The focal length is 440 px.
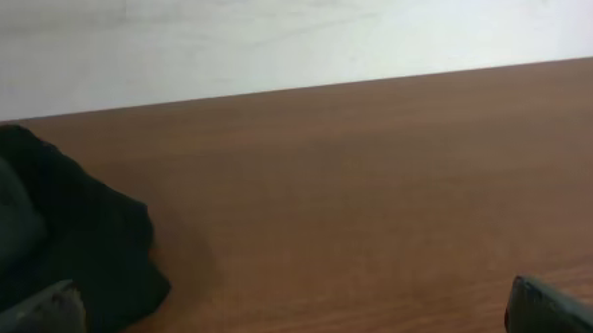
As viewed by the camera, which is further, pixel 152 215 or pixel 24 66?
pixel 24 66

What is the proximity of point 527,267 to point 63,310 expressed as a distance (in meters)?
0.318

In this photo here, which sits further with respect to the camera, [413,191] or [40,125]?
[40,125]

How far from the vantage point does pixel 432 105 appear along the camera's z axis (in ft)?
1.783

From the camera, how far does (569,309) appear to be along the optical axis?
0.251ft

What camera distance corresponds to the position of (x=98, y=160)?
19.47 inches

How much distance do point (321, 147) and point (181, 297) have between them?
0.228 m

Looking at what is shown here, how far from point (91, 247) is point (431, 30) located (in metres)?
0.510

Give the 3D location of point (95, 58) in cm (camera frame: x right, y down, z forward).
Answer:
(-26.9, -14.5, 57.7)

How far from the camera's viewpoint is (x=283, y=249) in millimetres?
353

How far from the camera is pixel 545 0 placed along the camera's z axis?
589 millimetres

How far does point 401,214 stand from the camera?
0.379 metres

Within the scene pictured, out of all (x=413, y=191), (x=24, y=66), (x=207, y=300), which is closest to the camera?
(x=207, y=300)

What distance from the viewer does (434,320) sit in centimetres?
28.7

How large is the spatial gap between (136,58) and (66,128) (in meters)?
0.129

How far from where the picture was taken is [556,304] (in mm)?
80

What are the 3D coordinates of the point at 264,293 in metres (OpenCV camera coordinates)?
(-0.023, 0.091, 0.318)

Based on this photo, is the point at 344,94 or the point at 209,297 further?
the point at 344,94

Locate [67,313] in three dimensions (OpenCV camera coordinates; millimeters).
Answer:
(-47, 30, 90)

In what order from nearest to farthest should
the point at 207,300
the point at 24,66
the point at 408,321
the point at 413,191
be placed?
the point at 408,321
the point at 207,300
the point at 413,191
the point at 24,66

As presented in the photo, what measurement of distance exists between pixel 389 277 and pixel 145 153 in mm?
314

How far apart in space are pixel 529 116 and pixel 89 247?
1.565 ft

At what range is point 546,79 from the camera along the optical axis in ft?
1.912
